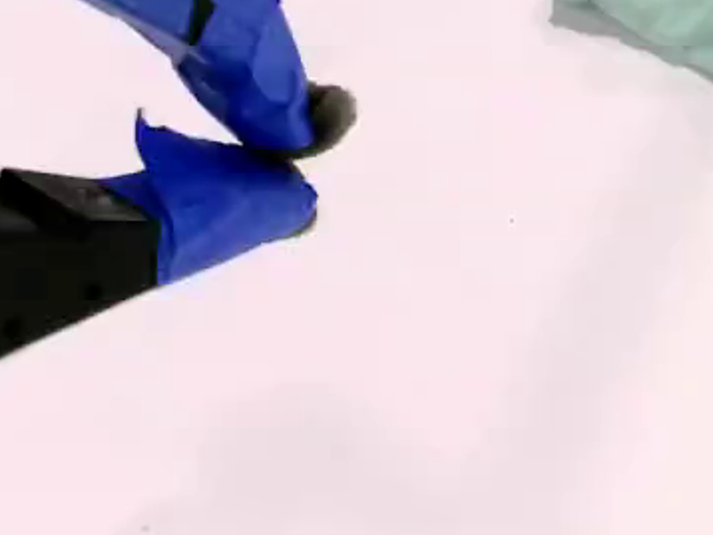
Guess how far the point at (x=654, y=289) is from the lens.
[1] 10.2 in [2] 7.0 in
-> [2]
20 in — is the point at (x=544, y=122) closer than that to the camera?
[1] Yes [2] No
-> [1]
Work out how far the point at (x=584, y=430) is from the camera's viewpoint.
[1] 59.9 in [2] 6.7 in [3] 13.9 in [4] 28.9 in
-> [2]
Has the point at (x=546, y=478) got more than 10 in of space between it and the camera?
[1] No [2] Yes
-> [1]
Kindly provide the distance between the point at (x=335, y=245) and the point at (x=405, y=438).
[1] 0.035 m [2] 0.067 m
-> [2]
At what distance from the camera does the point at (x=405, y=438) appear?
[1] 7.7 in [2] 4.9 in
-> [1]
